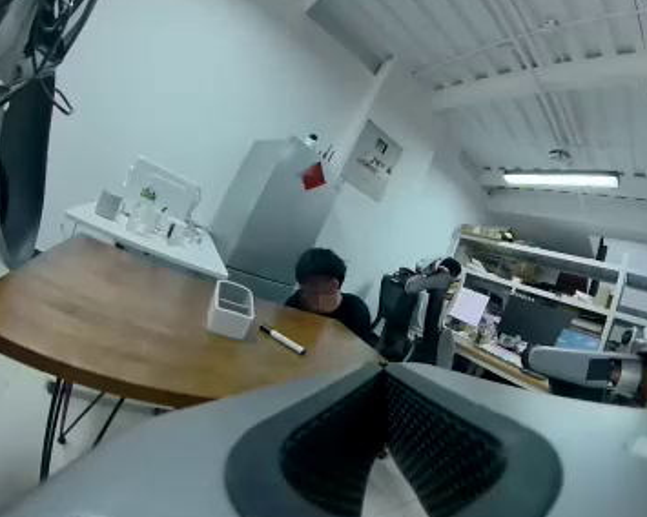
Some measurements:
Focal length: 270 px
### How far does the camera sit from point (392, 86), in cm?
220.0 cm

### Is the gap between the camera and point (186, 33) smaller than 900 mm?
nope

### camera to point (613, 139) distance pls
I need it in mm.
1481 mm

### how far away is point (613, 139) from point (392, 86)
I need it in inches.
85.0 in

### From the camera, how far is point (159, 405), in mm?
363 mm

